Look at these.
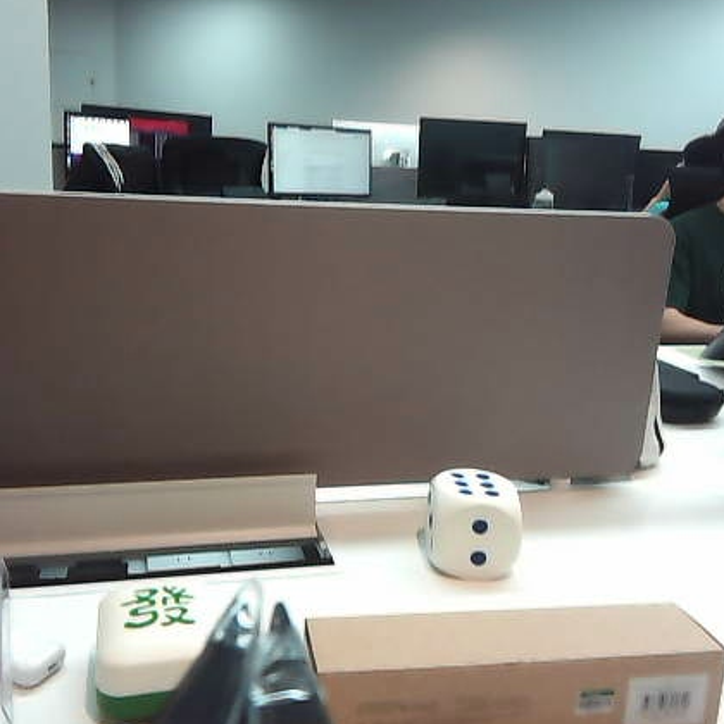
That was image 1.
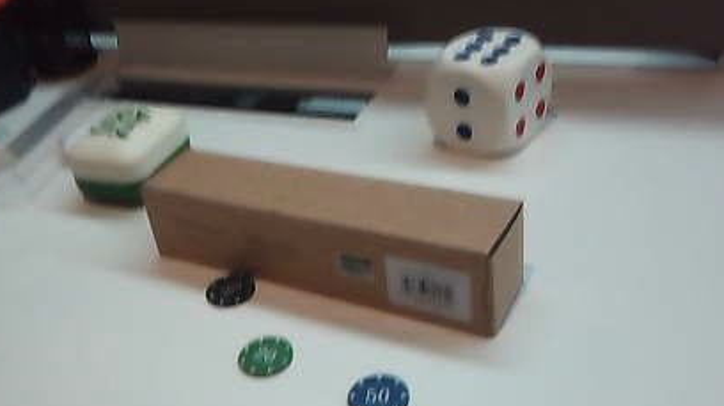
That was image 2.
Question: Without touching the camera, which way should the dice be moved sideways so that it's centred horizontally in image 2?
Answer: left

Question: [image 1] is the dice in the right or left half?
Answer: right

